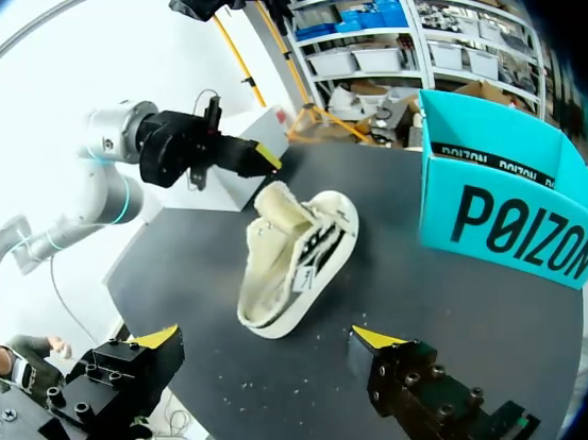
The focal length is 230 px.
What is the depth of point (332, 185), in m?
0.447
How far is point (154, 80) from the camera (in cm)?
115.2
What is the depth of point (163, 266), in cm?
52.8
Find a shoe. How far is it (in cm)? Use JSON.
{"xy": [299, 255], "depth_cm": 26.2}
